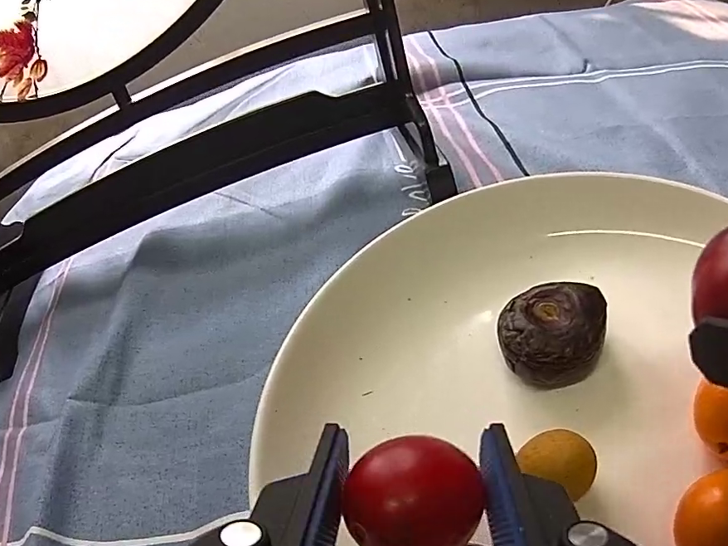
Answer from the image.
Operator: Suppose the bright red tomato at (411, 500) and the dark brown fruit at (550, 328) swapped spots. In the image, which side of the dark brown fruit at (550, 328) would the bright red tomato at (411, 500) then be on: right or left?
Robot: right
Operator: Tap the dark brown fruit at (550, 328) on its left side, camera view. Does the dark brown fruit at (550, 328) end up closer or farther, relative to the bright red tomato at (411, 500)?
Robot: farther
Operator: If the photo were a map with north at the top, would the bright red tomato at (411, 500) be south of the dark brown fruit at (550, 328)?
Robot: yes
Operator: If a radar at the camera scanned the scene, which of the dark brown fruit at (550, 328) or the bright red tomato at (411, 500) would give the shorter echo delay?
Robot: the bright red tomato
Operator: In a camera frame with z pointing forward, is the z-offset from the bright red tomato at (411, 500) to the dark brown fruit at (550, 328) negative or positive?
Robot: positive
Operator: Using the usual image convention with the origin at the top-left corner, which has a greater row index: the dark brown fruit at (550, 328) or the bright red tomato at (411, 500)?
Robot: the bright red tomato
